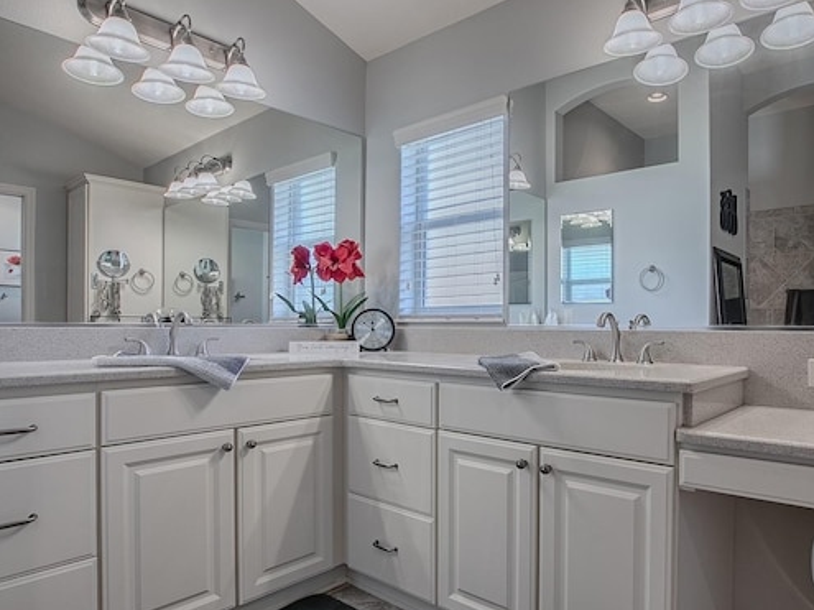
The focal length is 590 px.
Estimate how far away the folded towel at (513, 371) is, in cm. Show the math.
Endpoints: (484, 371), (558, 365)
True size ≈ 21.7 cm
Size in pixels = √((558 − 484)² + (371 − 365)²) = 74 px
Distance = focal length × true size ÷ size in pixels = 590 × 21.7 ÷ 74 = 173.0 cm
